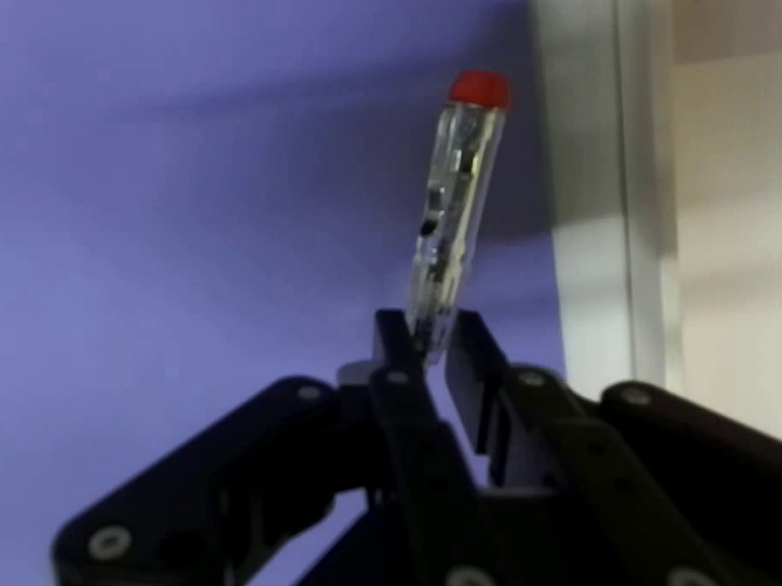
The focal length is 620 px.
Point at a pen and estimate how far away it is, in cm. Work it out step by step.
Position in the image: (451, 216)
Edge pixels: (424, 212), (479, 225)
Size in pixels = √((479 - 424)² + (225 - 212)²) = 57 px
Physical size ≈ 1.5 cm
Depth = focal length × physical size / size in pixels = 620 × 1.5 / 57 = 16.3 cm
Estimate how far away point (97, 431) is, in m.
0.255
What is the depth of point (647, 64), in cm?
21.4
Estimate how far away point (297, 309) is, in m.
0.242
